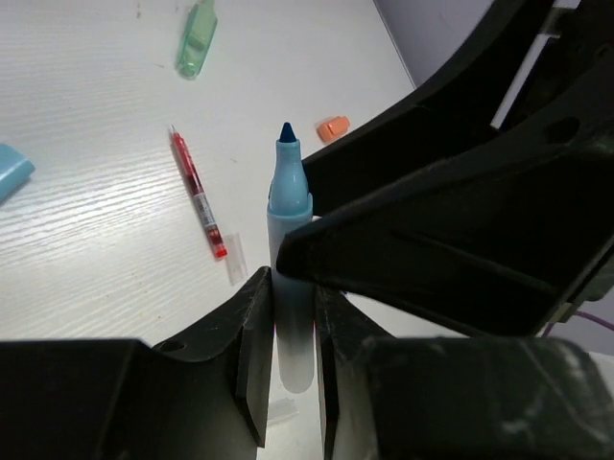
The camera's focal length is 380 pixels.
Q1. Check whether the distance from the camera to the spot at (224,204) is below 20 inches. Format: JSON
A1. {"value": true}

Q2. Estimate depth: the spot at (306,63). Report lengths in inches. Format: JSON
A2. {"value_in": 18.8}

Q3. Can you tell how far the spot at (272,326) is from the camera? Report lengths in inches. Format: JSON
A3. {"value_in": 3.5}

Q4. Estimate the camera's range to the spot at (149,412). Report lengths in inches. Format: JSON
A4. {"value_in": 1.2}

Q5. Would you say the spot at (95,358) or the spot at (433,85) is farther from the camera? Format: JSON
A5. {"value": "spot at (433,85)"}

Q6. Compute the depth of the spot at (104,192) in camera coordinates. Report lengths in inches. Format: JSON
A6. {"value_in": 11.0}

